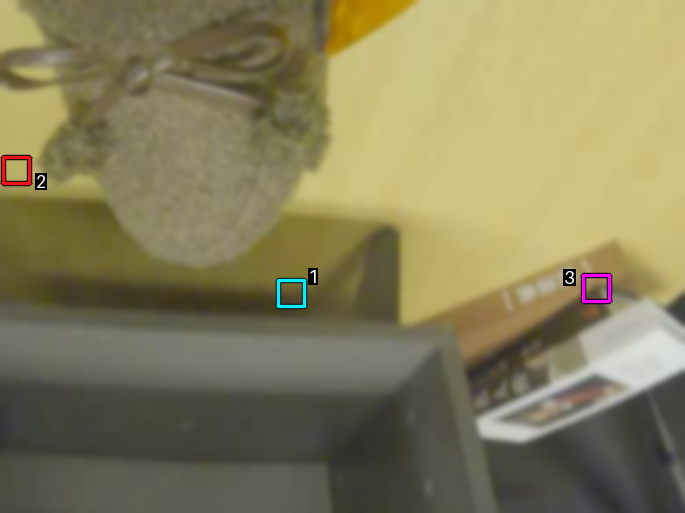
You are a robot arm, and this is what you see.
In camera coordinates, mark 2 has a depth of 351 mm.
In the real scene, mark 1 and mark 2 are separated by 263 mm, point to point.
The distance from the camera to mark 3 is 496 mm.
